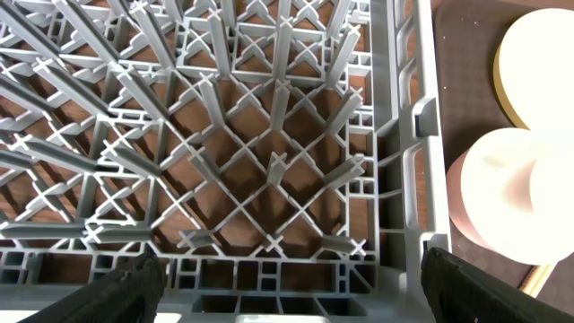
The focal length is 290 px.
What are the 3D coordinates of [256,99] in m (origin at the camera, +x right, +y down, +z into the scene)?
(-0.032, -0.061, 0.285)

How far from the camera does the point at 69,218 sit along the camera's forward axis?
0.803 ft

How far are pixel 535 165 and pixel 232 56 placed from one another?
27.8 cm

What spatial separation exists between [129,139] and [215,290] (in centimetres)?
15.6

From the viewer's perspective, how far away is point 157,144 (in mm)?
270

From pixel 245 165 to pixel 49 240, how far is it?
175 millimetres

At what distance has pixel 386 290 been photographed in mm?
243

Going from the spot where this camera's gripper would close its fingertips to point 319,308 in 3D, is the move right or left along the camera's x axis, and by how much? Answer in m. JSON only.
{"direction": "right", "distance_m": 0.025}

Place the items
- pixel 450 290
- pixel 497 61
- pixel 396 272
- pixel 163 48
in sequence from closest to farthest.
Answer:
pixel 450 290
pixel 396 272
pixel 163 48
pixel 497 61

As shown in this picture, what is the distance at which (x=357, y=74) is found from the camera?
12.28 inches

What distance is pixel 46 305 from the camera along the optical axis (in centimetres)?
18.8

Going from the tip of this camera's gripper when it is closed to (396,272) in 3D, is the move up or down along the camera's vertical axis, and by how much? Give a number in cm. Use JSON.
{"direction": "down", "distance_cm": 5.4}

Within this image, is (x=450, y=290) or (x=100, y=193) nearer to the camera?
(x=450, y=290)

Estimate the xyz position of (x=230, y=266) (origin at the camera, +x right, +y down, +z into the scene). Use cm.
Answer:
(-5.2, 9.2, 25.6)

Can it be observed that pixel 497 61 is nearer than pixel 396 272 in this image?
No

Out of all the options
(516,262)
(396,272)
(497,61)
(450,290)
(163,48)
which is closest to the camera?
(450,290)

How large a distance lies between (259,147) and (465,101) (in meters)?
0.235

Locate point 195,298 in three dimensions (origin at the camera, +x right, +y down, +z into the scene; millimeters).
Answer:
(-72, 104, 222)

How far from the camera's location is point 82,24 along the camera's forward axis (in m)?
0.228

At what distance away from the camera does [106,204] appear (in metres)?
0.248

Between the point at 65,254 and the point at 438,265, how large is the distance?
11.21 inches

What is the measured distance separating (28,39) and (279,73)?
8.60 inches

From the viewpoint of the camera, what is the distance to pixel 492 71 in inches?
13.28

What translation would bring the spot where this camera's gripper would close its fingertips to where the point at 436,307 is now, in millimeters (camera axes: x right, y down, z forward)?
(46, 11, -7)

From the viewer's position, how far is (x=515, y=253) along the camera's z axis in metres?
0.232

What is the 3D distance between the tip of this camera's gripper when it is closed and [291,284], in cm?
17.8
